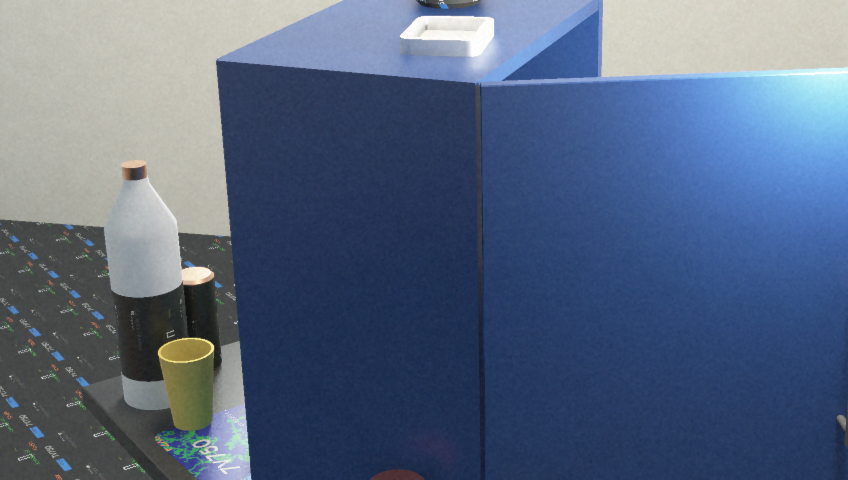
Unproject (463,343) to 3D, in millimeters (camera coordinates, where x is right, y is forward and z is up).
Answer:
(36, 1258, -93)

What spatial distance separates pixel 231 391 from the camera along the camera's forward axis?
5.891 ft

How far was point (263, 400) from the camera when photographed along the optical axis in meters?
1.375

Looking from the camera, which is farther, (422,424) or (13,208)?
(13,208)

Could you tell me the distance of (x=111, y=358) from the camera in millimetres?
3716

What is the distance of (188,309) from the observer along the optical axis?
5.924ft

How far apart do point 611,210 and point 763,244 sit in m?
0.139

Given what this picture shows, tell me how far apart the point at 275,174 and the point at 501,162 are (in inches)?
8.72

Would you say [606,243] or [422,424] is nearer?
[606,243]

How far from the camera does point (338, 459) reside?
136.3cm

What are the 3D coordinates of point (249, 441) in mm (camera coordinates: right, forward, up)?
(-175, 1401, -202)

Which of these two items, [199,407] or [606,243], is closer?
[606,243]

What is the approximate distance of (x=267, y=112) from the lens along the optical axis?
125.4 centimetres

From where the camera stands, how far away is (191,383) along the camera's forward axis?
1.672 m

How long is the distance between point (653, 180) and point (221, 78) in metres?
0.396

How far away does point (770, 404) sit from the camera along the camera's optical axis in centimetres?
127.9

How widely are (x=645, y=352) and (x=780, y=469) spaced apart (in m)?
0.183
